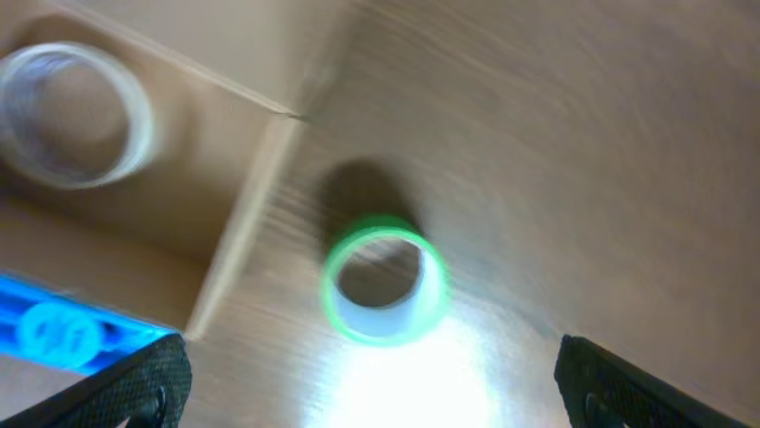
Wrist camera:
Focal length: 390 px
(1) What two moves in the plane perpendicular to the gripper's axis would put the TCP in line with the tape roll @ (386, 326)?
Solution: Move 0.3 inches to the right and 5.2 inches down.
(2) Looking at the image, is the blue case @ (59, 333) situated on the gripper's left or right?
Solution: Hmm, left.
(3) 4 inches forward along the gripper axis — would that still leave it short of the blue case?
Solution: Yes
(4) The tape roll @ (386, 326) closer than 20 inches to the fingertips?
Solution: Yes
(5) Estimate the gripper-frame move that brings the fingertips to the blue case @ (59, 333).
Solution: Measured from the fingertips in the gripper frame, the blue case @ (59, 333) lies 9.0 inches to the left, 4.8 inches down and 5.5 inches forward.
